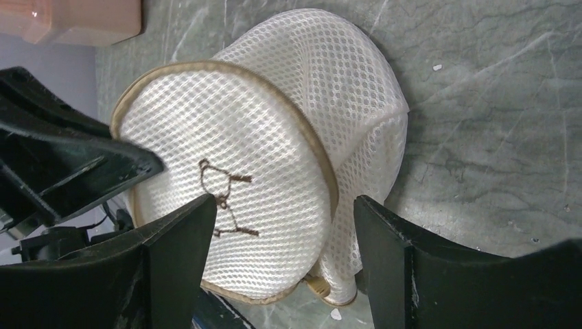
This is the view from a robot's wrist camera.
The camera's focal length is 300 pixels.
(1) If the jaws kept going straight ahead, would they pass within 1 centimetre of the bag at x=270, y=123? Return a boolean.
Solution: False
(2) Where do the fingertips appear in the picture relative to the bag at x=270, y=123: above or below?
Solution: Below
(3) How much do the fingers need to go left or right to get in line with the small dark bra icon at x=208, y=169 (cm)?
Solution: Left: 5 centimetres
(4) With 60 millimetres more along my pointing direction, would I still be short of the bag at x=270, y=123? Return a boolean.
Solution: False
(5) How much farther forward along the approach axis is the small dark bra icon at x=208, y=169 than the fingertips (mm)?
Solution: Around 31 millimetres
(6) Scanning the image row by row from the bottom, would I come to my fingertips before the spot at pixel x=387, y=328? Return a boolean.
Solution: False
